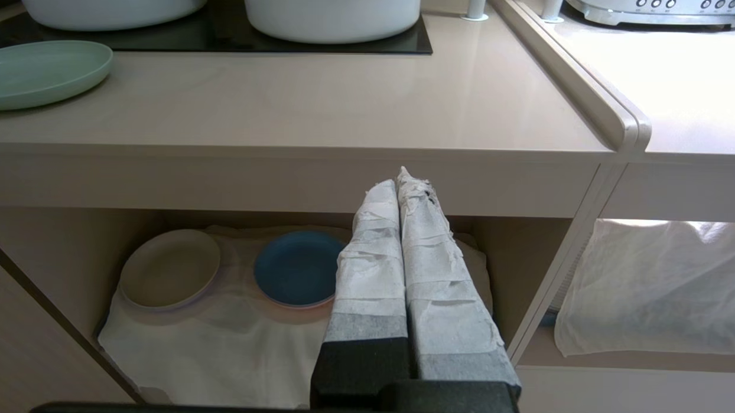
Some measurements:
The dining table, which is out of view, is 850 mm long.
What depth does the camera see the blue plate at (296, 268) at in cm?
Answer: Roughly 76.7 centimetres
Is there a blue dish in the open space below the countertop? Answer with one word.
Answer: Yes
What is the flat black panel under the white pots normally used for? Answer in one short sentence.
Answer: It is normally used for heating pots and pans to cook food.
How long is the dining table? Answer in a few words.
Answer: 850 mm long
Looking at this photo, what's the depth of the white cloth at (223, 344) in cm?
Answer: Roughly 68.1 centimetres
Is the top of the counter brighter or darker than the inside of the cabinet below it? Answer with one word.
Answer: Brighter
